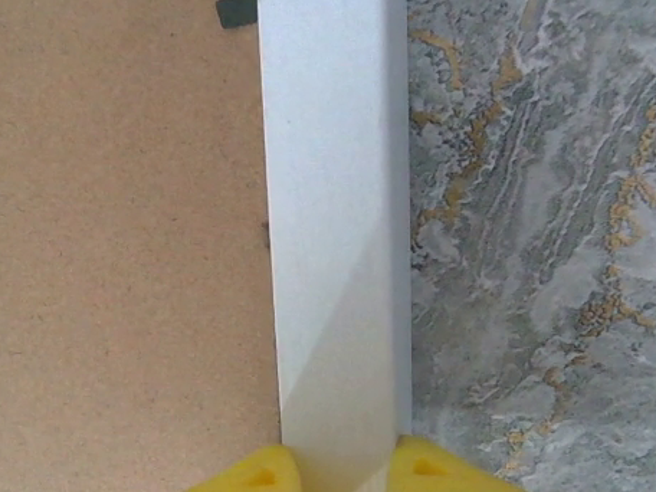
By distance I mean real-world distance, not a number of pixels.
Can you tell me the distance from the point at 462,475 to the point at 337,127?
0.05 meters

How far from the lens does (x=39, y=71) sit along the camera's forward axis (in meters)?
0.12

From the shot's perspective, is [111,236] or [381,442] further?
[111,236]

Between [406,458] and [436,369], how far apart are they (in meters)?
0.03

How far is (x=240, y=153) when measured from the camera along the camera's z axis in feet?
0.36

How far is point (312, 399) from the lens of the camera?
0.297 ft

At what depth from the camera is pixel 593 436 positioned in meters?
0.10

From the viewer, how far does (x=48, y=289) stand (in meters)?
0.13

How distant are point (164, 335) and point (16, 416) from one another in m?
0.05

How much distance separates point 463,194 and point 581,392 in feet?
0.14

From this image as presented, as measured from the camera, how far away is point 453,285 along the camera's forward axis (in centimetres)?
10.3

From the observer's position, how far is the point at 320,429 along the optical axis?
0.09 meters

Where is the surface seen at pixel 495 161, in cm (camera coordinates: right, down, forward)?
(2.9, -1.5, 9.8)

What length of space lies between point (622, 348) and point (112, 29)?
0.11 m

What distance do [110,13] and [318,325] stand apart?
75 millimetres

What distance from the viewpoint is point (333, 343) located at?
0.09 metres

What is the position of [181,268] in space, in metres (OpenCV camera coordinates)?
(-0.030, 0.005, 0.116)

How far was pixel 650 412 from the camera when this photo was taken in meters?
0.10

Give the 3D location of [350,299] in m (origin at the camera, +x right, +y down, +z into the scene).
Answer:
(0.003, 0.008, 0.087)

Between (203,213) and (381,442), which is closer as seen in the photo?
(381,442)
